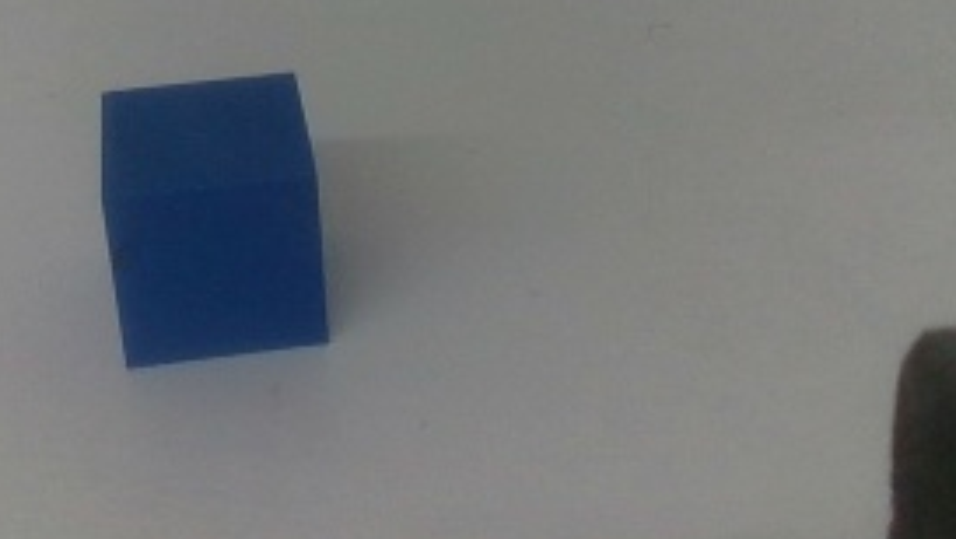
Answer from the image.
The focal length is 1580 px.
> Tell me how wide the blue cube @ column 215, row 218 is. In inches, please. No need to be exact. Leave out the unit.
2
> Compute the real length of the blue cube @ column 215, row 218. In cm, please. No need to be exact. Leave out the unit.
7
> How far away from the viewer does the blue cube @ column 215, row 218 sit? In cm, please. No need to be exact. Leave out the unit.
36
